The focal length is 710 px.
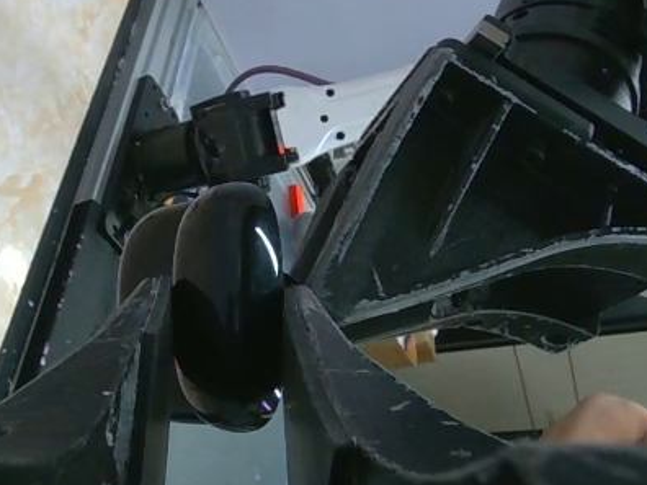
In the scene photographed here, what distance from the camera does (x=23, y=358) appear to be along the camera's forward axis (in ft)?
1.532

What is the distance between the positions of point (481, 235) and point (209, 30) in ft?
2.460

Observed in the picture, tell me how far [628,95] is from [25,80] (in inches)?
16.42

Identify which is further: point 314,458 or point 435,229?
point 435,229

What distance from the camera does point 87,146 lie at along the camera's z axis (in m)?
0.579

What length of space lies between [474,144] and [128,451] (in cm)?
14.9

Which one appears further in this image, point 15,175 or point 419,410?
point 15,175

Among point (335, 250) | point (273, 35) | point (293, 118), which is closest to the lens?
point (335, 250)

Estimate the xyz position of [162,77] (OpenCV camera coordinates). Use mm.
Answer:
(-170, -174, 722)

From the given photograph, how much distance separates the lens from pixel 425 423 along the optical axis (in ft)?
0.273

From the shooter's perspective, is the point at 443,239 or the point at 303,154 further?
the point at 303,154

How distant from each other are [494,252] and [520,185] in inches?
1.02

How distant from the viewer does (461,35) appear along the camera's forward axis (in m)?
0.894

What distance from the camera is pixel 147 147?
0.615 meters

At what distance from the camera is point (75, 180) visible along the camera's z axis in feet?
1.815

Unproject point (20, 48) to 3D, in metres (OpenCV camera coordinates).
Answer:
(-0.229, -0.147, 0.502)

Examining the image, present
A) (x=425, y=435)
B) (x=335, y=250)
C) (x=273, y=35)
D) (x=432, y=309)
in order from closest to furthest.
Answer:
(x=425, y=435) < (x=335, y=250) < (x=432, y=309) < (x=273, y=35)

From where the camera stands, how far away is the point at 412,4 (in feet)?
2.817

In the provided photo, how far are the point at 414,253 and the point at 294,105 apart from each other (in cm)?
40.8

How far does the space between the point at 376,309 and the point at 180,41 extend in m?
0.671

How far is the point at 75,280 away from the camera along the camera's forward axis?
1.712ft

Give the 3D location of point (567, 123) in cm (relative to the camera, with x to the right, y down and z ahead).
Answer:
(6.7, -3.4, 20.7)

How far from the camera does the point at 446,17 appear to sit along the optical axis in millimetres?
873
